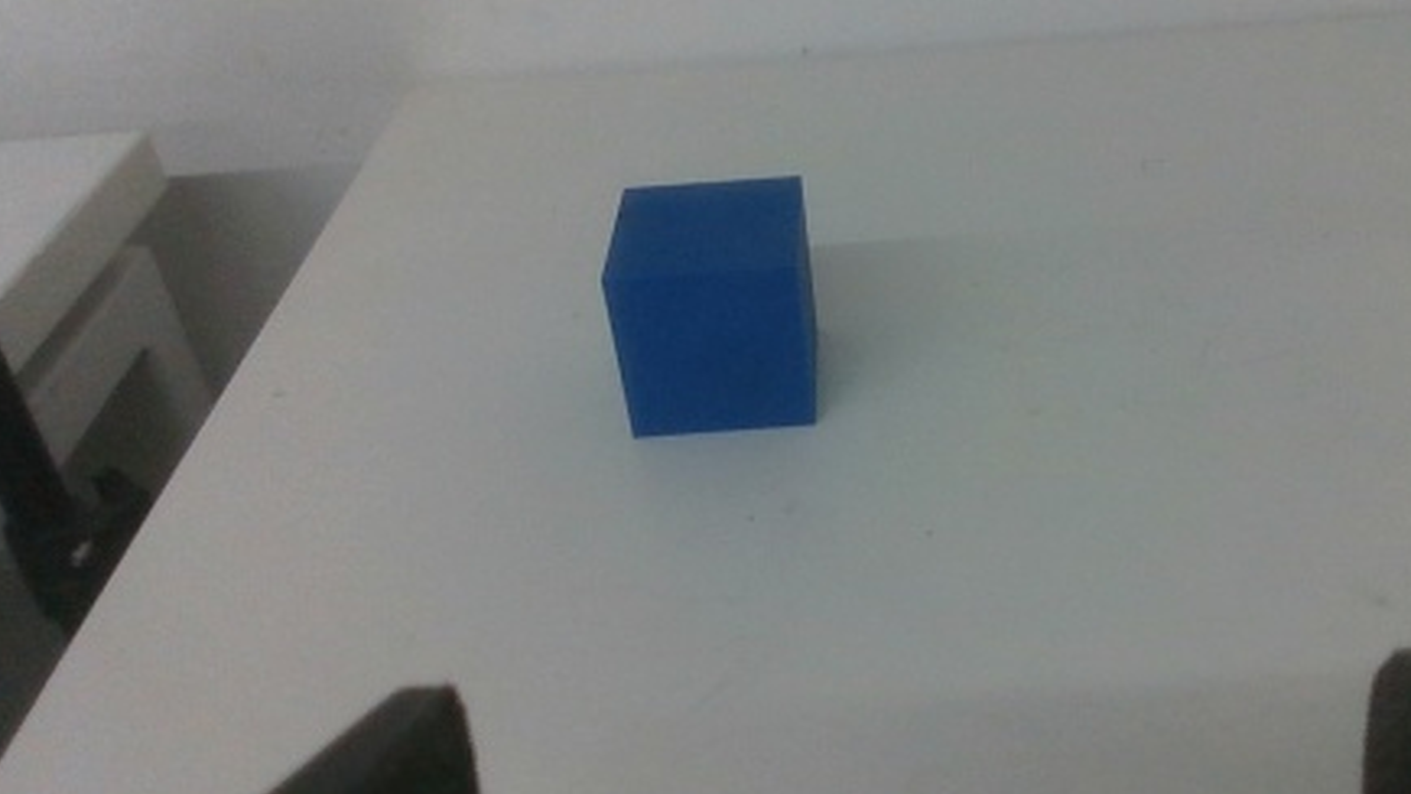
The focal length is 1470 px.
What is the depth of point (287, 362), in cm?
44.5
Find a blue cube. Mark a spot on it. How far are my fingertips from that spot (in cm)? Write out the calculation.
Where the fingertips would meet: pixel (932, 785), depth ~ 11.9 cm
Blue cube: pixel (713, 304), depth ~ 37.2 cm
Ahead = object depth - fingertip depth = 37.2 - 11.9 = 25.3 cm
Right of the fingertips ~ -4.7 cm
Down from the fingertips ~ -5.6 cm
Straight-line distance = sqrt(ahead**2 + right**2 + down**2) = sqrt(25.3**2 + (-4.7)**2 + (-5.6)**2) = 26.3 cm
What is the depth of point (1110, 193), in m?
0.501
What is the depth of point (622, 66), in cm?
61.2
